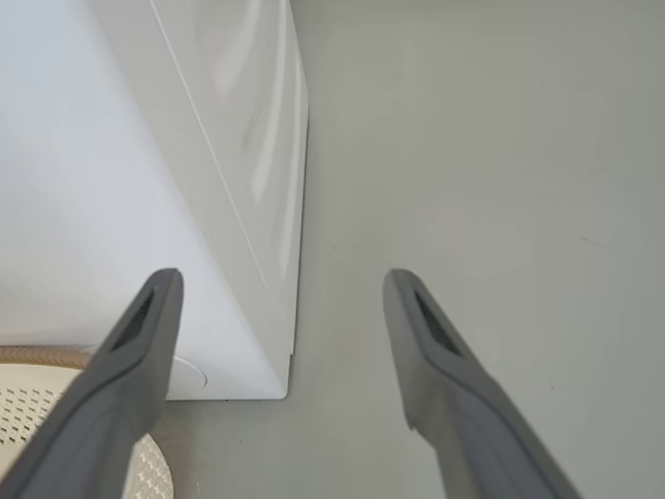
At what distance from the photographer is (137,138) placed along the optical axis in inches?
8.18

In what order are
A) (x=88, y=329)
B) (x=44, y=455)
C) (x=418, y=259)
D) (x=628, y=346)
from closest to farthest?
(x=44, y=455) < (x=88, y=329) < (x=628, y=346) < (x=418, y=259)

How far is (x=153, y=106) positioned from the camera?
0.209 m

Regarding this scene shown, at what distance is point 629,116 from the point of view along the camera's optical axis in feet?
2.095

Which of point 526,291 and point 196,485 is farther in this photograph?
point 526,291

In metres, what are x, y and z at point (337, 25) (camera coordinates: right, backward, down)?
(0.007, -0.884, -0.391)

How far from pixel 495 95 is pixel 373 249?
0.299 metres

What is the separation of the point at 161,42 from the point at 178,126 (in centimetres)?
3.8

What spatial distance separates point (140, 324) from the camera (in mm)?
89

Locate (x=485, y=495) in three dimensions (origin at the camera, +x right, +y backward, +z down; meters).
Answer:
(0.019, -0.065, 0.031)

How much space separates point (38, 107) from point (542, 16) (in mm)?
806

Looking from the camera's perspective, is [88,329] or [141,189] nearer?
[141,189]

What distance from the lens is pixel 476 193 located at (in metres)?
0.594

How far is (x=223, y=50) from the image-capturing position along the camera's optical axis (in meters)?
0.312

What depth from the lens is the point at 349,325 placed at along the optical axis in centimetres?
50.6

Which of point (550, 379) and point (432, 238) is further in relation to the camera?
point (432, 238)

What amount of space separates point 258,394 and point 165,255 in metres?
0.201

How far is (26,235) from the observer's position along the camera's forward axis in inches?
10.08

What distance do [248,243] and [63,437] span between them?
0.915 ft

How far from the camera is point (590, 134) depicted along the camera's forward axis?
2.060 feet

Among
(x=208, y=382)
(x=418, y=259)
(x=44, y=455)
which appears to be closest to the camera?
(x=44, y=455)

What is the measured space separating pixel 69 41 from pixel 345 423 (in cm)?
37.3

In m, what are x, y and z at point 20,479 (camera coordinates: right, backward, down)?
(-0.038, -0.058, 0.029)
